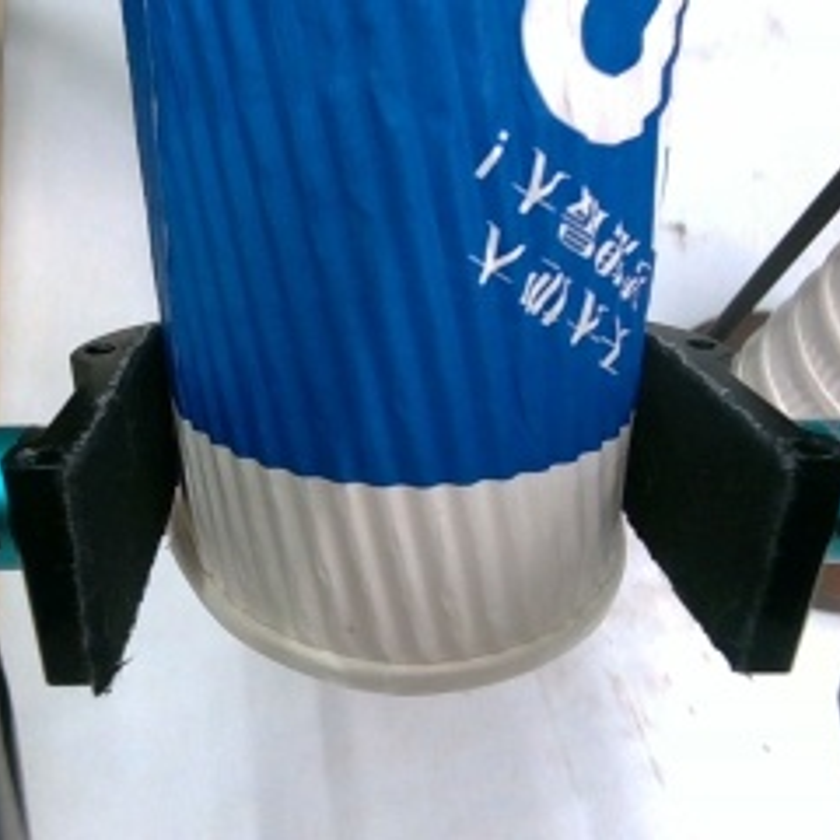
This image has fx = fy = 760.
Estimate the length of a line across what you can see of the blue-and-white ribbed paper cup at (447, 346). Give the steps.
Real size ~ 5.5 cm
Opposite edges: (169, 346), (642, 346)
Size in pixels = 642 - 169 = 473 px
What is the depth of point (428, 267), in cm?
7.4
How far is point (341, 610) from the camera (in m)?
0.089
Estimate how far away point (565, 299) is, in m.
0.079
